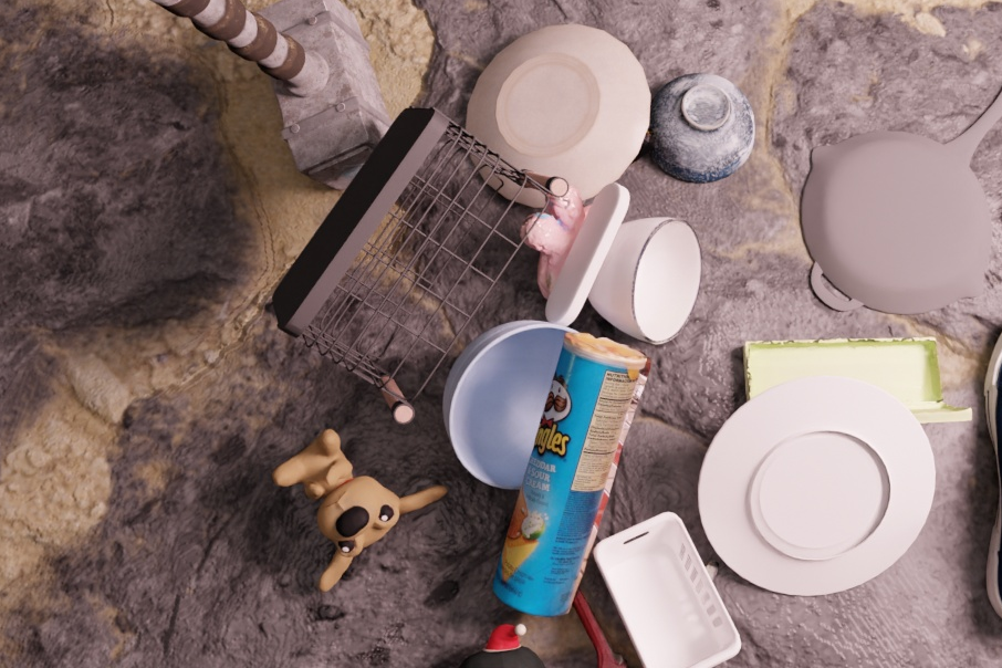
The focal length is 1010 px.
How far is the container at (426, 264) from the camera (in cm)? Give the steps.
Endpoints: (487, 146), (334, 363)
Real size ≈ 22.4 cm
Size in pixels = √((487 - 334)² + (363 - 146)²) = 266 px
Depth = focal length · real size / size in pixels = 1010 · 22.4 / 266 = 85.1 cm
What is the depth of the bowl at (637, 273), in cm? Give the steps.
Endpoints: (678, 218), (625, 334)
Real size ≈ 11.6 cm
Size in pixels = √((678 - 625)² + (334 - 218)²) = 128 px
Depth = focal length · real size / size in pixels = 1010 · 11.6 / 128 = 91.5 cm
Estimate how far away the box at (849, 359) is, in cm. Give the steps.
Endpoints: (744, 383), (940, 381)
Real size ≈ 18.0 cm
Size in pixels = √((940 - 744)² + (383 - 381)²) = 196 px
Depth = focal length · real size / size in pixels = 1010 · 18.0 / 196 = 92.8 cm
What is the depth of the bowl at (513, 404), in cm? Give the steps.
Endpoints: (538, 320), (485, 484)
Real size ≈ 15.1 cm
Size in pixels = √((538 - 485)² + (484 - 320)²) = 172 px
Depth = focal length · real size / size in pixels = 1010 · 15.1 / 172 = 88.7 cm
